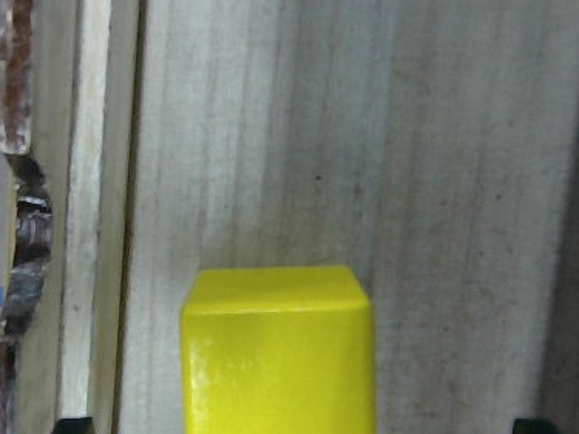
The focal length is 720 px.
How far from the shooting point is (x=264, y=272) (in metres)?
0.206

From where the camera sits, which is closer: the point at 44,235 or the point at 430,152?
the point at 44,235

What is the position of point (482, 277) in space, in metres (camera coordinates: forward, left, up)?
(0.216, -0.056, -0.018)

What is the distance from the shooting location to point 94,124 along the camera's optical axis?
173 millimetres

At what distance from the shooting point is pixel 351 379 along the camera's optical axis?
0.171 m

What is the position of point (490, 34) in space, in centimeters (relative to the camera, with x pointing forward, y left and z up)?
(20.6, -5.6, 5.1)

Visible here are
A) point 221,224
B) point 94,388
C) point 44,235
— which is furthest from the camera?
point 221,224

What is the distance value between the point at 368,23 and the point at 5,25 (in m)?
0.103

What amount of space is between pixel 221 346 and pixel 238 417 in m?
0.018

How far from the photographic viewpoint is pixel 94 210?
176 millimetres

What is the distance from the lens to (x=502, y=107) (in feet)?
0.685

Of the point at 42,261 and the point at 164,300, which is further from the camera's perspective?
the point at 164,300

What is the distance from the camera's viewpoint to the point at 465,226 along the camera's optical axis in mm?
214

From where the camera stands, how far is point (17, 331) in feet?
0.506

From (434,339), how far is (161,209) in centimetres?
9.0

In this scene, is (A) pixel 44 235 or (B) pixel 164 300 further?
(B) pixel 164 300

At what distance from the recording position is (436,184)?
0.694ft

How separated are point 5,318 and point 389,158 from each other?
113 millimetres

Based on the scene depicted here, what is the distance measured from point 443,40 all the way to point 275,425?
0.115 metres

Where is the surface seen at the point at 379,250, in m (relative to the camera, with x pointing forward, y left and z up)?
(0.214, -0.026, -0.010)

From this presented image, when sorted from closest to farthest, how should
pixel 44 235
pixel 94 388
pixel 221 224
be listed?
pixel 44 235
pixel 94 388
pixel 221 224

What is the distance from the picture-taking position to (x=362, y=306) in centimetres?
17.0

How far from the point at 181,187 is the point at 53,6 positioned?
0.238ft
